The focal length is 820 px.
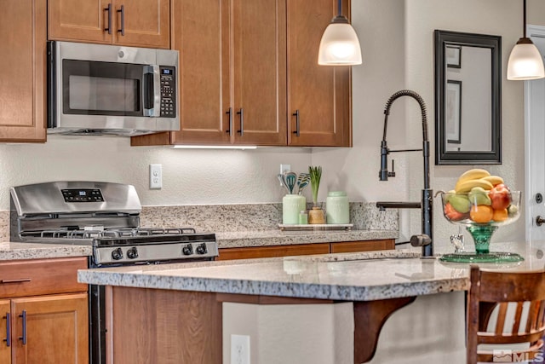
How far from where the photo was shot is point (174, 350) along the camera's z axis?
2.22 meters

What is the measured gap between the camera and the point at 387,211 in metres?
4.45

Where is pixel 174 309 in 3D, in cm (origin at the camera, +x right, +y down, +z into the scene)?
(-26, 34, 221)

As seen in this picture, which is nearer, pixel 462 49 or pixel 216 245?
pixel 216 245

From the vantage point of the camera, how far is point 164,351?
7.30 ft

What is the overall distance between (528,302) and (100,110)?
236cm

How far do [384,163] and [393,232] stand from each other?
1557mm

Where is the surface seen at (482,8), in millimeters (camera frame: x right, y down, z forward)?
(1189, -984, 4672)

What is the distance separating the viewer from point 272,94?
4.36 metres

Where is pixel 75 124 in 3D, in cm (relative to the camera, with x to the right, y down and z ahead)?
(-89, -26, 373)

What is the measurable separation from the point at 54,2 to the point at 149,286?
2.06 metres

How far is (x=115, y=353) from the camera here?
2.30 m

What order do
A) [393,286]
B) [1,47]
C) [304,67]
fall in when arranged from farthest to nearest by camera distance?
1. [304,67]
2. [1,47]
3. [393,286]

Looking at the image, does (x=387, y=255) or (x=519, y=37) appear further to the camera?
(x=519, y=37)

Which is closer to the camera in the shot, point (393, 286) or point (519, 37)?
point (393, 286)

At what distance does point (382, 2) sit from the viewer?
15.0ft

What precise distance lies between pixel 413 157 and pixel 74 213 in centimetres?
176

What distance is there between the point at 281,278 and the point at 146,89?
7.17 ft

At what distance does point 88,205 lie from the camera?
13.3 ft

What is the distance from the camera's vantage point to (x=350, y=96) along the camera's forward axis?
4.61 meters

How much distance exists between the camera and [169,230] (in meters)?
3.90

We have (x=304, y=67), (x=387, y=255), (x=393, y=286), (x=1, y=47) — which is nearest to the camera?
(x=393, y=286)

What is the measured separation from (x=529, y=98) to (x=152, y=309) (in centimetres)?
334
